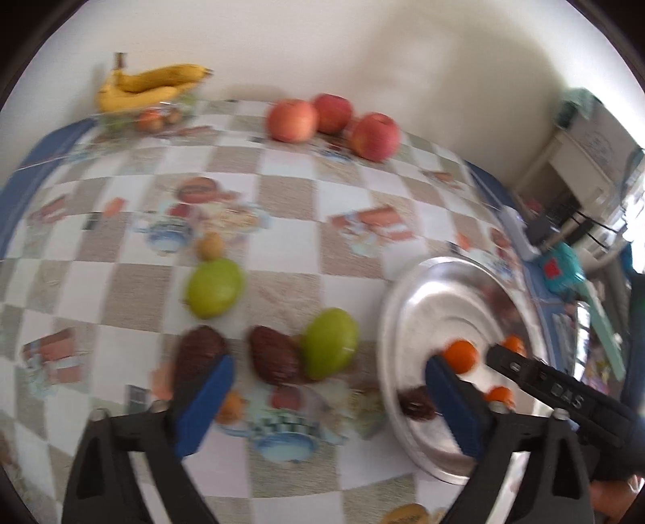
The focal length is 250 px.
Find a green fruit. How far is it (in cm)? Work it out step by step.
Pixel: (330, 341)
Endpoints: (325, 310), (335, 372)
Apparent span = √((335 - 325)² + (372 - 310)²) = 63 px
Real span ≈ 4.4 cm
Depth = focal length × real span / apparent span = 250 × 4.4 / 63 = 17.5 cm
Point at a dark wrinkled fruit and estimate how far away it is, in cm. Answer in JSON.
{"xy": [274, 352], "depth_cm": 15.0}
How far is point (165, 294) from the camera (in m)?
0.170
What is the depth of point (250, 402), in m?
0.153
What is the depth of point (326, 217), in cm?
24.9
